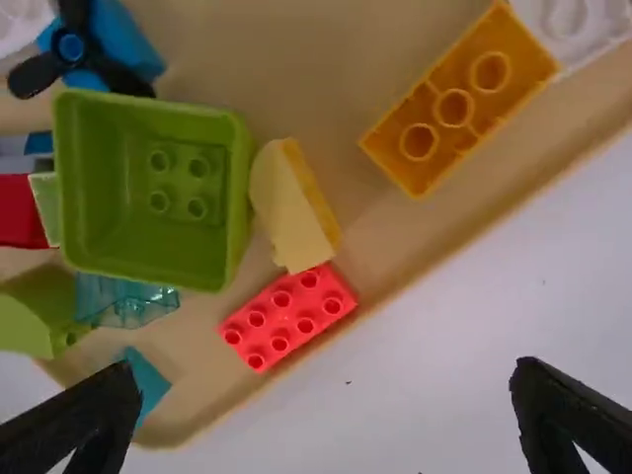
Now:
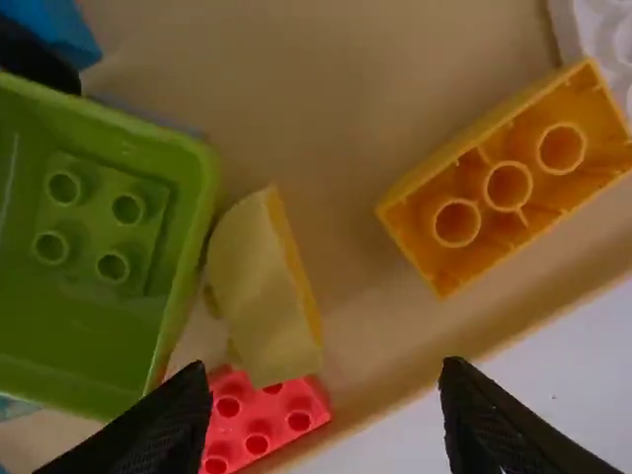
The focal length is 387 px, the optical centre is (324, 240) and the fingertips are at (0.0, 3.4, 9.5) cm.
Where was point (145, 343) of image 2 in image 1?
[222, 251]
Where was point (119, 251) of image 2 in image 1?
[199, 197]
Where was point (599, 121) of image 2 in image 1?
[518, 46]
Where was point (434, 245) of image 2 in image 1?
[406, 161]
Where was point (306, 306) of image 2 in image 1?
[320, 217]
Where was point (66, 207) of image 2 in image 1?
[162, 174]
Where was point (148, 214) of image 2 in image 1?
[213, 169]
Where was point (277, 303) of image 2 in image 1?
[299, 216]
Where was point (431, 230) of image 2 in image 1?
[400, 150]
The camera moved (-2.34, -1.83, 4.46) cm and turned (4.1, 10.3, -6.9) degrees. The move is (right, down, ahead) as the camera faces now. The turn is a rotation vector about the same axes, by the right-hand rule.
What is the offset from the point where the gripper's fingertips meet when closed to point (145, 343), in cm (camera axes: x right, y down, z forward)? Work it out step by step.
In image 1: (222, 251)
Lens distortion: small
Corrected for the turn = (222, 251) rotated by (-4.1, -10.3, 6.9) degrees = (140, 263)
Disparity in y = 263 − 343 = -80 px
Pixels from centre = 263 − 240 = 23 px
Depth = (focal length × move down − pixels from centre × move ahead) ÷ disparity = (387 × (-1.83) − 23 × 4.46) ÷ (-80) = (-708.21 − 102.58) ÷ (-80) = -810.79 ÷ (-80) = 10.1 cm
Right of the camera = (x − centre x) × depth ÷ focal length = (145 − 324) × 10.1 ÷ 387 = -4.7 cm
Down from the camera = (y − centre y) × depth ÷ focal length = (343 − 240) × 10.1 ÷ 387 = 2.7 cm
Offset = (right, down, depth) − fingertips = (-4.7, 2.7, 10.1) − (0.0, 3.4, 9.5) = (-4.7, -0.7, 0.6) cm
Between the fingers? maybe
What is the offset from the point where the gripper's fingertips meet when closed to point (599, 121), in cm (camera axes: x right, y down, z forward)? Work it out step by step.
In image 1: (518, 46)
Lens distortion: small
Corrected for the turn = (518, 46) rotated by (-4.1, -10.3, 6.9) degrees = (451, 110)
Disparity in x = 451 − 599 = -148 px
Pixels from centre = 451 − 324 = 127 px
Depth = (focal length × move right − pixels from centre × move ahead) ÷ disparity = (387 × (-2.34) − 127 × 4.46) ÷ (-148) = (-905.58 − 566.42) ÷ (-148) = -1472 ÷ (-148) = 9.9 cm
Right of the camera ≈ 7.2 cm
Down from the camera ≈ -3.1 cm
Offset = (right, down, depth) − fingertips = (7.2, -3.1, 9.9) − (0.0, 3.4, 9.5) = (7.2, -6.5, 0.4) cm
Between the fingers? no
